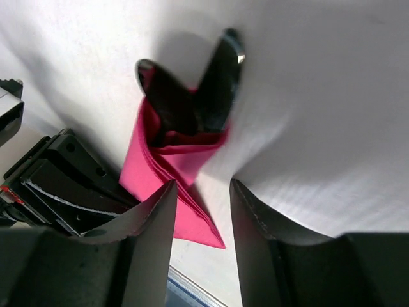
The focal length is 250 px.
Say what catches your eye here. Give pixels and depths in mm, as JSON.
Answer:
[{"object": "napkin", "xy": [167, 171], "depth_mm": 158}]

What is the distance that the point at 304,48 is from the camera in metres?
0.086

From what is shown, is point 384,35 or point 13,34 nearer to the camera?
point 384,35

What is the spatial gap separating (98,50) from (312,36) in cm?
11.7

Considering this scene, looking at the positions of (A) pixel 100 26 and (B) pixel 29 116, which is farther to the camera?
(B) pixel 29 116

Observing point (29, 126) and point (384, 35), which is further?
point (29, 126)

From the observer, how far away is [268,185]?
0.141 meters

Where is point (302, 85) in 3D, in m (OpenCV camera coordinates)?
(0.037, -0.027, 0.095)

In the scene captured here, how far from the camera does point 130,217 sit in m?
0.088

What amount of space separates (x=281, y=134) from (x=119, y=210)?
17.6cm

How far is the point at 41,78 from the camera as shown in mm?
206

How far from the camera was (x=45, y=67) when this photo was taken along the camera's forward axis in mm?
190

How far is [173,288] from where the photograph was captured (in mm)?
440

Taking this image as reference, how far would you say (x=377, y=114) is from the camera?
8.7 cm

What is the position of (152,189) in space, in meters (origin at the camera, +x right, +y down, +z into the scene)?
(-0.045, 0.027, 0.213)

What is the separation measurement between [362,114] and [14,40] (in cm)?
23.7

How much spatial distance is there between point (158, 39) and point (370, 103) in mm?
93

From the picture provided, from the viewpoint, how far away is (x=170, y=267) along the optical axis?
0.376m
